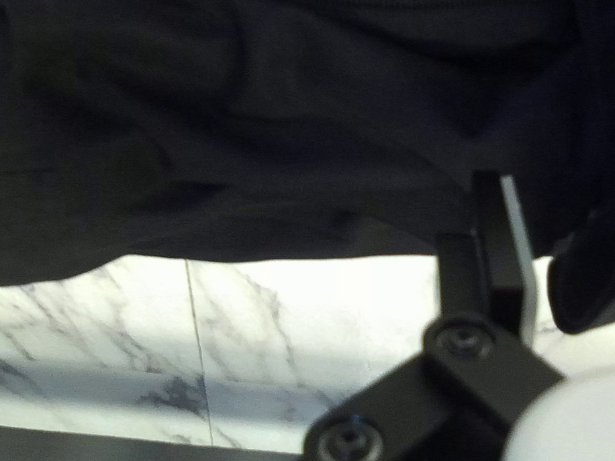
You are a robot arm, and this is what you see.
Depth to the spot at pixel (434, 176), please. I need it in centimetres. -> 21.2 centimetres
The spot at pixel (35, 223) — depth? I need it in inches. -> 10.3 inches
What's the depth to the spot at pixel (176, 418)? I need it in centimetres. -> 56.8 centimetres
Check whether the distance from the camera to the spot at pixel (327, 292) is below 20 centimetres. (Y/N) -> N
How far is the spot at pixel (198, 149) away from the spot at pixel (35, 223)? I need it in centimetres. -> 8.8 centimetres
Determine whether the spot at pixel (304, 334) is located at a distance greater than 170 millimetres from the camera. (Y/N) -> Y
